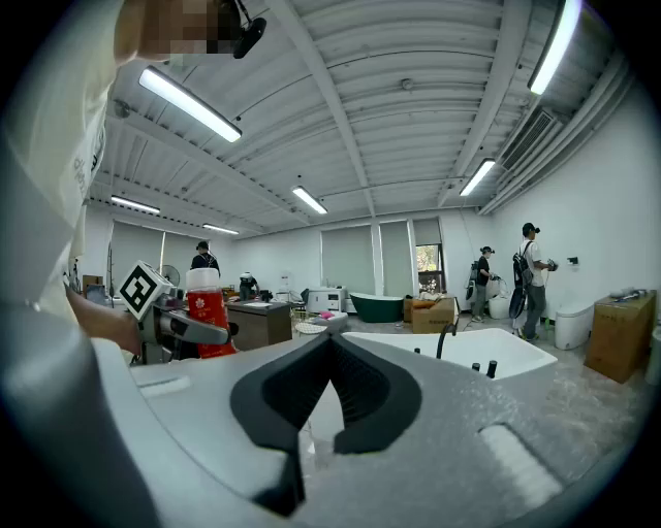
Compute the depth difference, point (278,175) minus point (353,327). -2.3 feet.
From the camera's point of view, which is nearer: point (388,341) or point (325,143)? Point (388,341).
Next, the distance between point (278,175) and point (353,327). 10.7 feet.
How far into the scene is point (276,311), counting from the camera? 5.7 feet.
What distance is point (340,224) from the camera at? 14.2 feet.
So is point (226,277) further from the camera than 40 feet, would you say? No.
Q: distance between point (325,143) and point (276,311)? 7.3 feet.
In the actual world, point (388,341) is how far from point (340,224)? 11.8 feet.
